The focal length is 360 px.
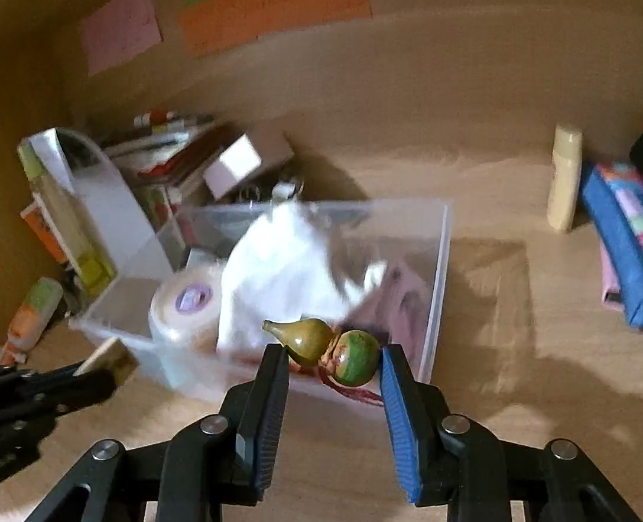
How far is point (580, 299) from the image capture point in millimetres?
239

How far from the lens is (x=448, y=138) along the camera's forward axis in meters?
0.332

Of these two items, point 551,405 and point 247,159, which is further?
point 247,159

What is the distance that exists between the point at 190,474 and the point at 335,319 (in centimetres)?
13.5

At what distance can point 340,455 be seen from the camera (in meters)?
0.200

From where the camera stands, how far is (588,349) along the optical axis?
20.4 centimetres

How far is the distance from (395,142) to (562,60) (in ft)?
0.632

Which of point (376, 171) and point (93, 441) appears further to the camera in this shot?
point (376, 171)

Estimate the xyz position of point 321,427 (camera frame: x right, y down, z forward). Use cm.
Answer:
(0.0, 10.1, 20.6)

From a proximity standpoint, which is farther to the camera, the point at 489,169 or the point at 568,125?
the point at 489,169

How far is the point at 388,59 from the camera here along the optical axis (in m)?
0.300

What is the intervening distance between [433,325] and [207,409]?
178mm

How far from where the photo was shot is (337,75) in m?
0.325

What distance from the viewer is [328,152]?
0.383 meters

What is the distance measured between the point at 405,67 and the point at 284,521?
37.0 centimetres

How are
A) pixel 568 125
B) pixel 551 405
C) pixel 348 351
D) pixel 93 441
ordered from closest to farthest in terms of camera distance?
1. pixel 348 351
2. pixel 551 405
3. pixel 93 441
4. pixel 568 125

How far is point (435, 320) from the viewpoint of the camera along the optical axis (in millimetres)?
175

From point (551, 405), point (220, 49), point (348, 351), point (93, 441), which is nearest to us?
point (348, 351)

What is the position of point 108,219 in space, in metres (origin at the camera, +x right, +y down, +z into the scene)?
(-0.245, -0.048, 0.366)

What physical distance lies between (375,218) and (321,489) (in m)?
0.194

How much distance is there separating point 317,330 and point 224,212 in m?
0.238

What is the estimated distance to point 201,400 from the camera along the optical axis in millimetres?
254

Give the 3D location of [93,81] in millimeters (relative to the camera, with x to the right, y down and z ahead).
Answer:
(-320, -252, 393)
